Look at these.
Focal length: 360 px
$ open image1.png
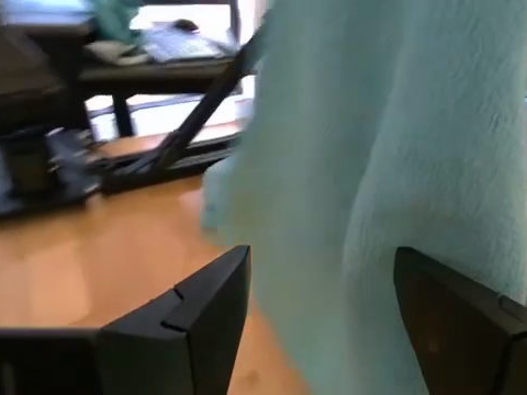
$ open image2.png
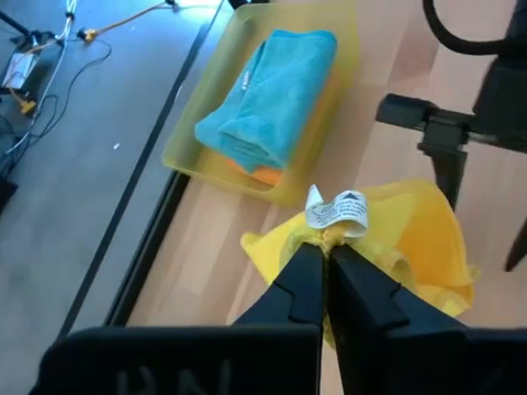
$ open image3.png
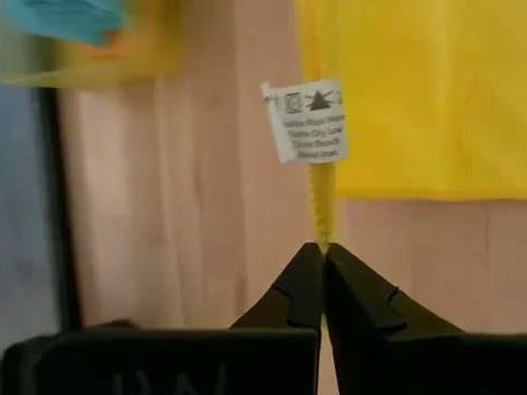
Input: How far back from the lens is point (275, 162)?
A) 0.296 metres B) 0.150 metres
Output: A
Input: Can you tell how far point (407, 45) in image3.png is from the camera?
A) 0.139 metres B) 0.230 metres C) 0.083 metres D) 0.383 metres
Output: B
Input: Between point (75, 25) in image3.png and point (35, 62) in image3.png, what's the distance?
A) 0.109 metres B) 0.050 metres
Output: A
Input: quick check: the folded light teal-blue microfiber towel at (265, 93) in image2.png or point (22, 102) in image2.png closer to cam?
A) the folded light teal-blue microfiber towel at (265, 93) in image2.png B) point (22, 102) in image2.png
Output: A
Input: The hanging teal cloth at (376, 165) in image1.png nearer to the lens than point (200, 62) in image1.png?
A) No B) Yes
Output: B
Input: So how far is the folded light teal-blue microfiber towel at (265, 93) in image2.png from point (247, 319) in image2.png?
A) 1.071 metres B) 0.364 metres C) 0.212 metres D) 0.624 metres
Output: B
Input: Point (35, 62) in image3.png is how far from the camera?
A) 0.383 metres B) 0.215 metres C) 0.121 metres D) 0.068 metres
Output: A
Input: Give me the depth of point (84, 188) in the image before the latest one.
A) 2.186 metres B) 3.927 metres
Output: A
